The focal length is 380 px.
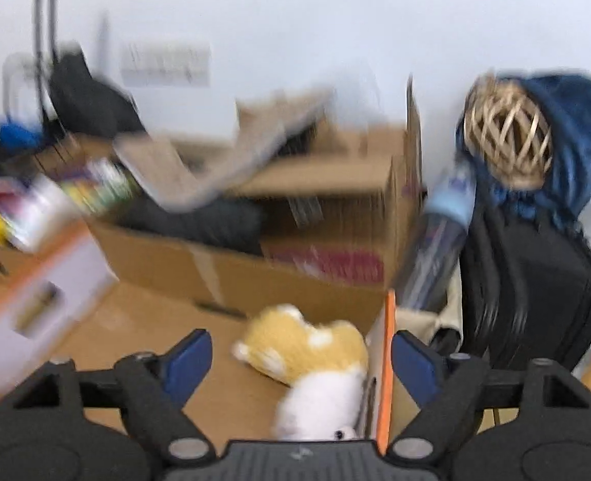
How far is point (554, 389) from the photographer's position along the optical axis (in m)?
0.07

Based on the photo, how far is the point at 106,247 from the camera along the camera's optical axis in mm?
393

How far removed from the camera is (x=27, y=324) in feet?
0.93

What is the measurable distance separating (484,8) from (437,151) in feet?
1.11

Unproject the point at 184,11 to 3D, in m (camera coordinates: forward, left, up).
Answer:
(0.750, 0.260, 0.534)

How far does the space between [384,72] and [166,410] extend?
79.4 centimetres

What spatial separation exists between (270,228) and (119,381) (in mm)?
447

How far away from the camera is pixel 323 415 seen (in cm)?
24.5

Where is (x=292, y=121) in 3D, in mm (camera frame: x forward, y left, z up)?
(529, 5, 171)

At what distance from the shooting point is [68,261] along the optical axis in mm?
343

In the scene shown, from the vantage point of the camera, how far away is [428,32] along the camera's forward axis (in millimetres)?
667

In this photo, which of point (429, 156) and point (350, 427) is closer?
point (350, 427)

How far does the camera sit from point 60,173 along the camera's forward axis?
0.56 m

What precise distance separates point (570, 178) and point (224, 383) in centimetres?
62.8

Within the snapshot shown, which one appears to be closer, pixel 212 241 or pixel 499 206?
pixel 212 241

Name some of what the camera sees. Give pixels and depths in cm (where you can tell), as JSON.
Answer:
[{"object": "black bag", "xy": [538, 287], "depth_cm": 47.2}, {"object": "water bottle", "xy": [441, 235]}, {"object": "yellow-and-white plush toy", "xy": [313, 364], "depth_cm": 28.0}, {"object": "wicker ball", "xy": [508, 132], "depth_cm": 58.6}, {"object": "open cardboard box", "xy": [179, 323], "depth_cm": 36.7}, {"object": "beige mat", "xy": [220, 163], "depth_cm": 49.7}]

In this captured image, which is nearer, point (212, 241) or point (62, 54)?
point (212, 241)

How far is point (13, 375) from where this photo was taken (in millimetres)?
255
